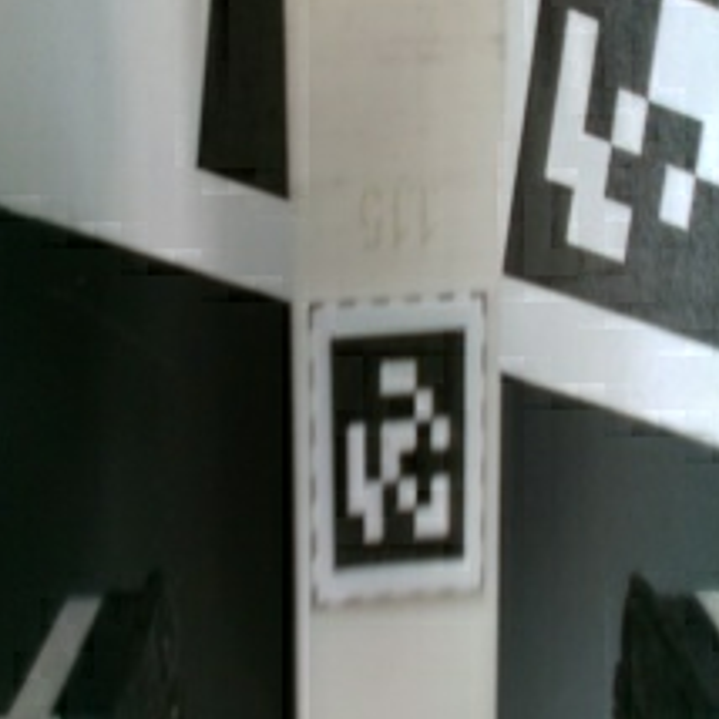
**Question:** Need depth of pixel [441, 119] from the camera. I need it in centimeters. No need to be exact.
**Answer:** approximately 7 centimeters

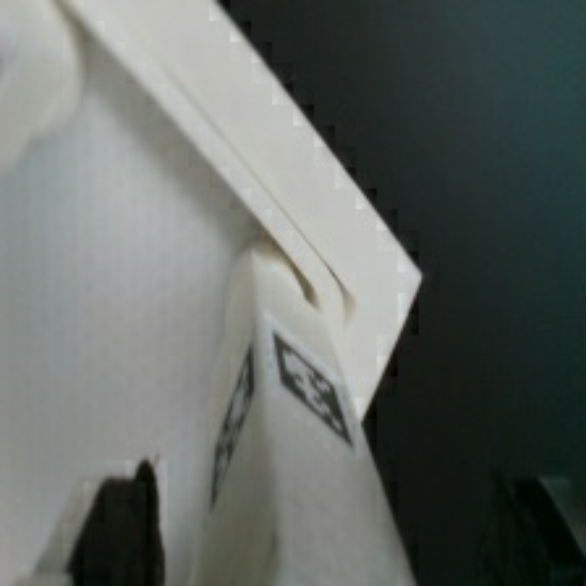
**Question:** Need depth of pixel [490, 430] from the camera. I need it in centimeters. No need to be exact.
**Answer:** approximately 22 centimeters

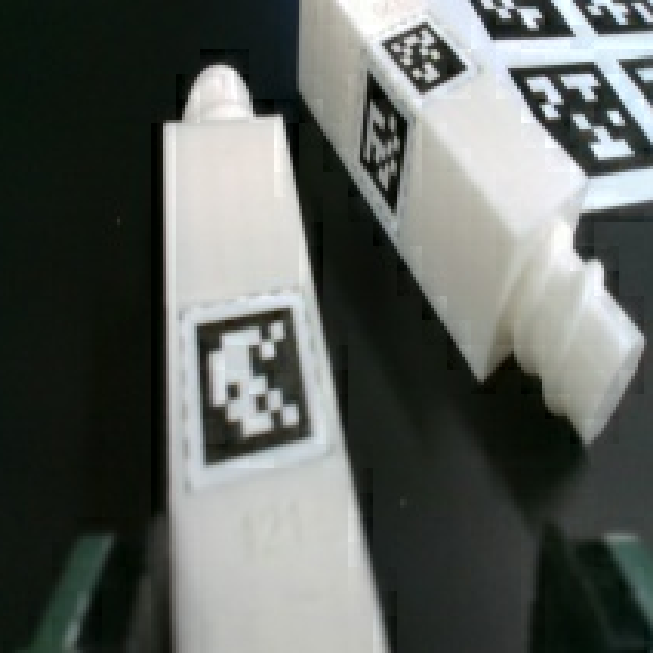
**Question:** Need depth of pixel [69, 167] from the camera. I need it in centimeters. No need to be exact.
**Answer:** approximately 16 centimeters

